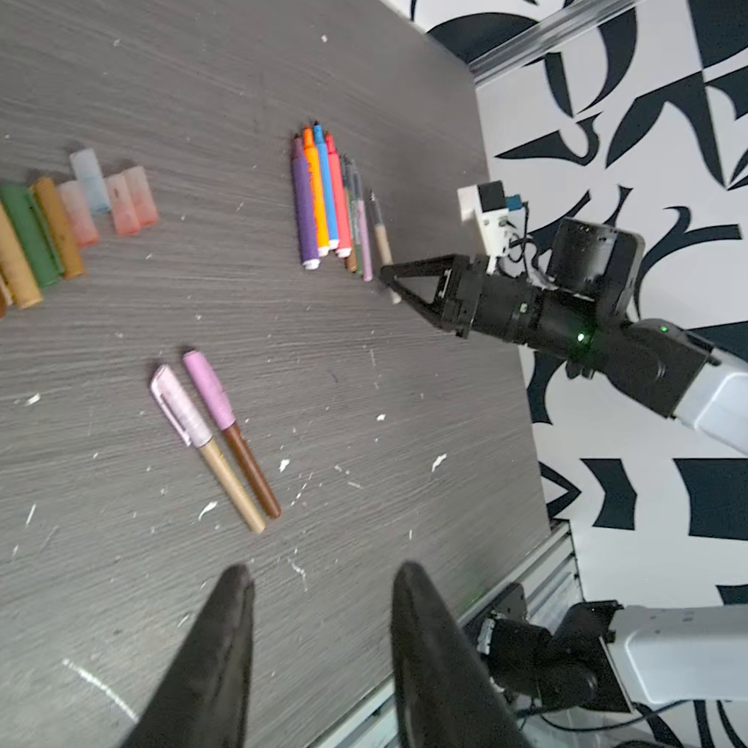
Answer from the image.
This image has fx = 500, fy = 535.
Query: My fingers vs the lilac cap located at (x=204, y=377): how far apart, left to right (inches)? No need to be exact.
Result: 3 in left
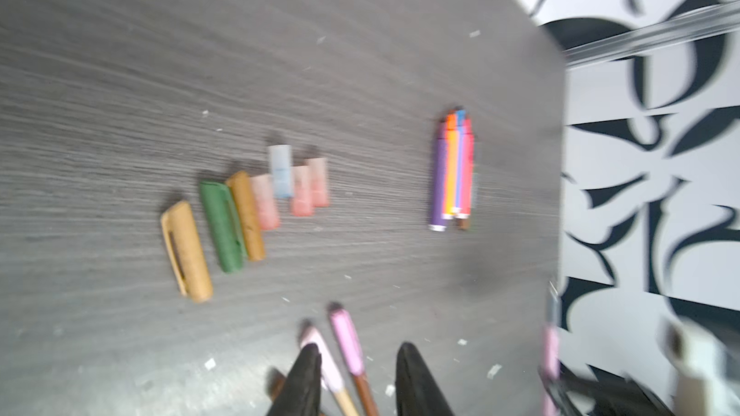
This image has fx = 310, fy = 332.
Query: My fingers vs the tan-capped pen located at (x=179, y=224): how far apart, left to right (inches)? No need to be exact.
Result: 4 in left
